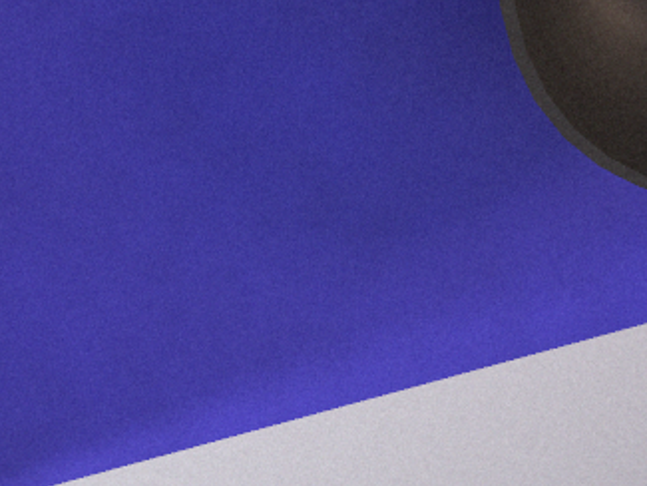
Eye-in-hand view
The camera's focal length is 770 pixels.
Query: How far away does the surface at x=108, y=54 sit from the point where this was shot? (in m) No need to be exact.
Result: Around 0.22 m.
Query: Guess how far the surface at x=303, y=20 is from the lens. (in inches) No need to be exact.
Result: The camera is 9 in from the surface at x=303, y=20.
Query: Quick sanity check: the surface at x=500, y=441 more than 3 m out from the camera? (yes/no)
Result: no
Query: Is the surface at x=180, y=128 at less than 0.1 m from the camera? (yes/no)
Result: no
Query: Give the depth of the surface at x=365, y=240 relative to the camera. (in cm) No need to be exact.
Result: Approximately 26 cm.
